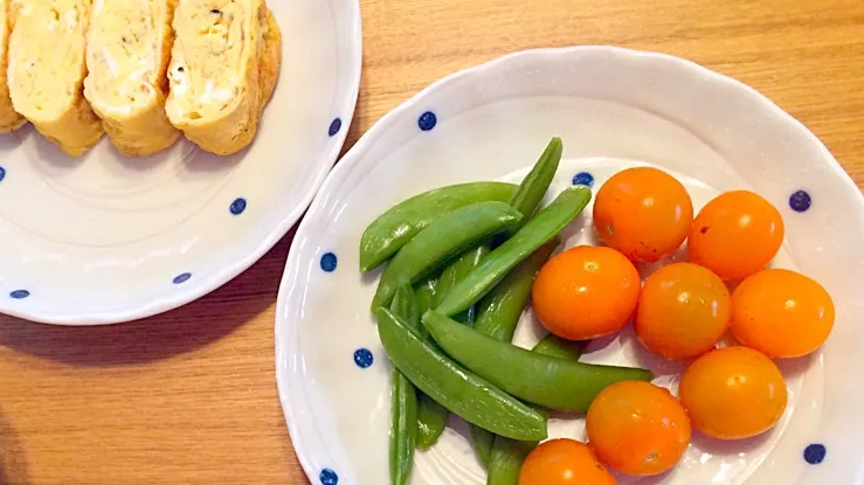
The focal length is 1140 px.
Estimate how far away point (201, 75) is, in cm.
32.6
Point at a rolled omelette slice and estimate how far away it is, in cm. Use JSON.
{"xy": [132, 57], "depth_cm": 33.1}
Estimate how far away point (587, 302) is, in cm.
29.5
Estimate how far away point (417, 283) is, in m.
0.318
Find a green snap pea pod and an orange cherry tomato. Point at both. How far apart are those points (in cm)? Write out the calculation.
Green snap pea pod: pixel (527, 367), depth ≈ 30.2 cm
Orange cherry tomato: pixel (733, 393), depth ≈ 28.7 cm
Gap across the image ≈ 4.9 cm
Depth gap = 30.2 - 28.7 = 1.5 cm
Total distance = √(gap across the image² + depth gap²) = √(4.9² + 1.5²) = 5.1 cm
